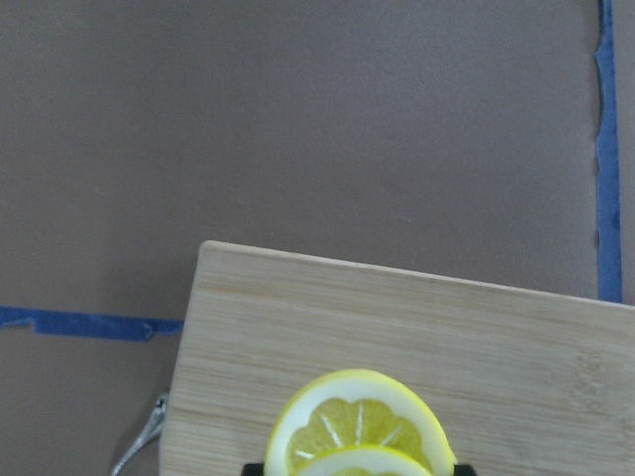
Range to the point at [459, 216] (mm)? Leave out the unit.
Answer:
204
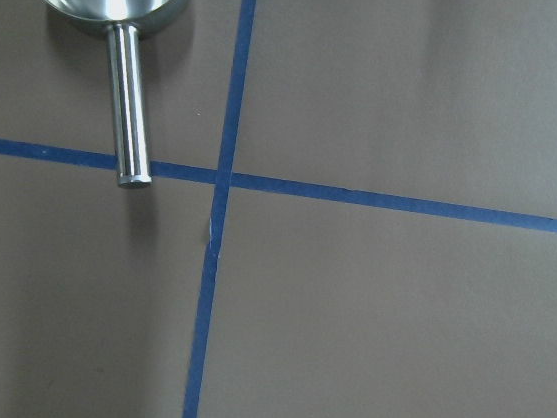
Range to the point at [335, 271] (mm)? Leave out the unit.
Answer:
323
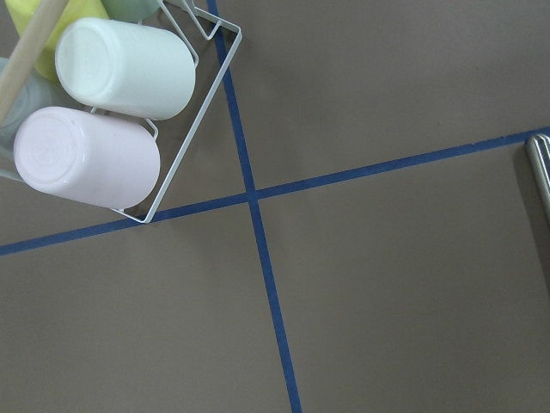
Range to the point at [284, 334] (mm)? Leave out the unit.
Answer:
403
